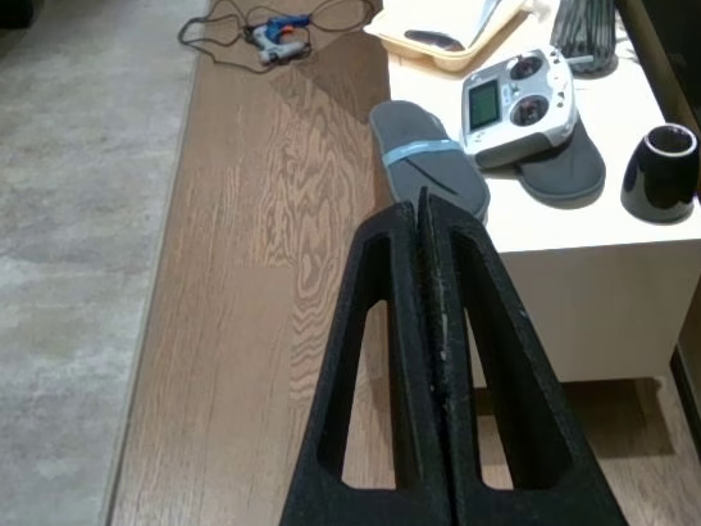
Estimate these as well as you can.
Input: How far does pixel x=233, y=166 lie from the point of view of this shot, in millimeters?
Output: 1772
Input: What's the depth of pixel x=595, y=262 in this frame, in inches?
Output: 41.4
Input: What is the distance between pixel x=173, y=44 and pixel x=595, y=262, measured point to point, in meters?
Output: 1.418
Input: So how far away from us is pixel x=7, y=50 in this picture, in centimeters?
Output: 213.8
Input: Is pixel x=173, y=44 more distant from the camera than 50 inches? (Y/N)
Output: Y
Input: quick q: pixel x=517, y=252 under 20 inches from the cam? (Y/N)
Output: N
